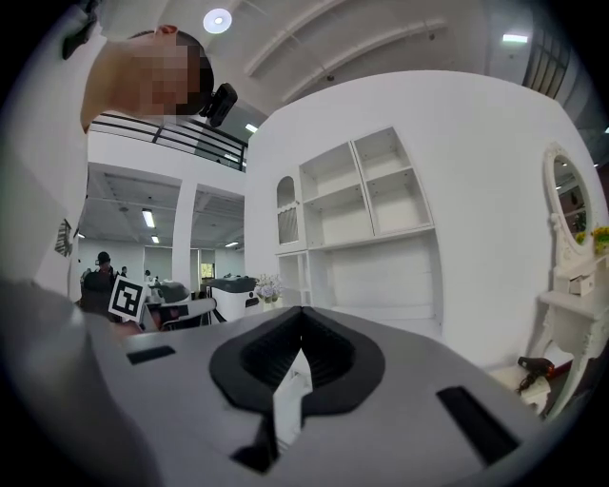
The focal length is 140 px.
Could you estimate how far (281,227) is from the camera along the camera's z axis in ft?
3.43

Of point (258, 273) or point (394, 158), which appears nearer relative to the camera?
point (394, 158)

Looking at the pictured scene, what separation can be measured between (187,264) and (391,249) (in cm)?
207.6

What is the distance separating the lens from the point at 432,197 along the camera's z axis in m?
0.58

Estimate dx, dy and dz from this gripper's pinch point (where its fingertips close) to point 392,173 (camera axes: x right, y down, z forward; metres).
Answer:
(0.472, -0.393, 0.537)

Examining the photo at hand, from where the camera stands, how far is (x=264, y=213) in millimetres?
1731

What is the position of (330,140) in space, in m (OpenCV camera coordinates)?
(0.250, -0.912, 1.168)

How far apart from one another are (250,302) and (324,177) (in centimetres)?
131.9

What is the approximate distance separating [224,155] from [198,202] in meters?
1.04

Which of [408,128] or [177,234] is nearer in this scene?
[408,128]

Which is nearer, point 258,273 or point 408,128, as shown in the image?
point 408,128

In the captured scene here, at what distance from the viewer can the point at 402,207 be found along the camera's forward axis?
2.595 feet

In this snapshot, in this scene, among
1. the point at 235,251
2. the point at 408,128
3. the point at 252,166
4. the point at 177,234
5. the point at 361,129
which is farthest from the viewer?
the point at 235,251

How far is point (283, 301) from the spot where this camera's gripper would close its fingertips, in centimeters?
98.5

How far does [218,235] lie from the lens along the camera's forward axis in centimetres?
492.8

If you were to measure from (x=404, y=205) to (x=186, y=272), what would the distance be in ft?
7.34

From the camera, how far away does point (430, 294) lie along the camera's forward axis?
657mm

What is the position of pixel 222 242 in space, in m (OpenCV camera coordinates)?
(-3.535, 0.154, 5.744)

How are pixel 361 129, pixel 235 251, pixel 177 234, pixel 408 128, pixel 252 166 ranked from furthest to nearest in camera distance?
pixel 235 251
pixel 252 166
pixel 177 234
pixel 361 129
pixel 408 128

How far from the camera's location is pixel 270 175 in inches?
67.94

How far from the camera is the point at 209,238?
5140 millimetres

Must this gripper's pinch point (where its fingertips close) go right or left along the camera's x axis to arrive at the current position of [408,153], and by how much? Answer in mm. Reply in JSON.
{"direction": "right", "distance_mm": 555}

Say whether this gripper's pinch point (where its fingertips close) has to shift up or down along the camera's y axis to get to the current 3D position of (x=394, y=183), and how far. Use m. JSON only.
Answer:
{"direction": "up", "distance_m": 0.382}

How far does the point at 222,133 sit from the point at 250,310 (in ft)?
9.79

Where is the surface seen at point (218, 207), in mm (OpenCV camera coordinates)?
(-1780, -642, 2711)

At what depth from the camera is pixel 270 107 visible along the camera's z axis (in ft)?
10.24

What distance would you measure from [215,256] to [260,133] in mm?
6033
